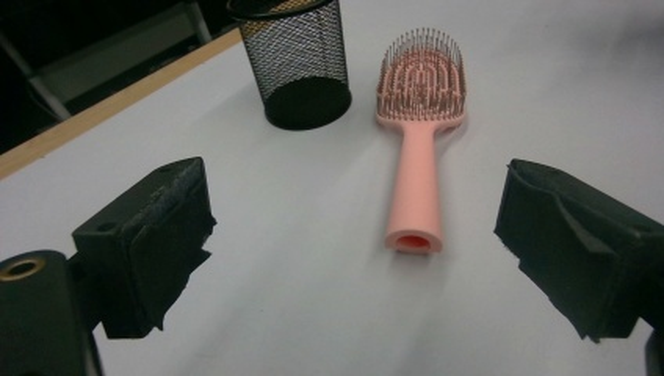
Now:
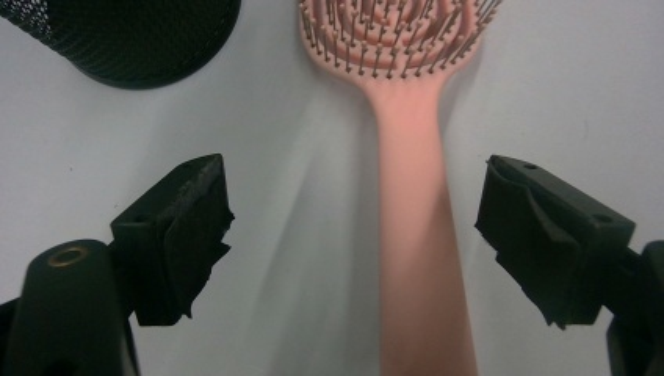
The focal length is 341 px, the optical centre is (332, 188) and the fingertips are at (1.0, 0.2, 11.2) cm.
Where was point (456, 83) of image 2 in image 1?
[450, 139]
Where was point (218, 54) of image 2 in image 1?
[332, 123]
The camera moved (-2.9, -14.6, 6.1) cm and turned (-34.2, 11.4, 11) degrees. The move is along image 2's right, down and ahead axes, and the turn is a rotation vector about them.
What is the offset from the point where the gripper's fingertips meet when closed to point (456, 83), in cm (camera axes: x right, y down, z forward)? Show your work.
In image 1: (450, 139)
Lens distortion: small
With the camera's turn undone = (450, 139) rotated by (34.2, -11.4, -11) degrees = (365, -137)
Parallax in y = -137 − 83 = -220 px
Pixels from centre = -137 − 188 = -325 px
Depth = (focal length × move down − pixels from centre × move ahead) / parallax = (341 × (-14.6) − (-325) × 6.1) / (-220) = (-4978.6 − (-1982.5)) / (-220) = -2996.1 / (-220) = 13.6 cm
Right of the camera = (x − centre x) × depth / focal length = (456 − 332) × 13.6 / 341 = 4.9 cm
Down from the camera = (y − centre y) × depth / focal length = (83 − 188) × 13.6 / 341 = -4.2 cm
From the fingertips = (right, down, depth) − fingertips = (4.9, -4.2, 13.6) − (1.0, 0.2, 11.2) = (3.9, -4.4, 2.4) cm
Between the fingers? no
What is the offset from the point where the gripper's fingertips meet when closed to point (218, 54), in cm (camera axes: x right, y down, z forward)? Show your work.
In image 1: (332, 123)
Lens distortion: small
With the camera's turn undone = (332, 123) rotated by (34.2, -11.4, -11) degrees = (204, -149)
Parallax in y = -149 − 54 = -203 px
Pixels from centre = -149 − 188 = -337 px
Depth = (focal length × move down − pixels from centre × move ahead) / parallax = (341 × (-14.6) − (-337) × 6.1) / (-203) = (-4978.6 − (-2055.7)) / (-203) = -2922.9 / (-203) = 14.4 cm
Right of the camera = (x − centre x) × depth / focal length = (218 − 332) × 14.4 / 341 = -4.8 cm
Down from the camera = (y − centre y) × depth / focal length = (54 − 188) × 14.4 / 341 = -5.7 cm
From the fingertips = (right, down, depth) − fingertips = (-4.8, -5.7, 14.4) − (1.0, 0.2, 11.2) = (-5.8, -5.9, 3.2) cm
Between the fingers? no
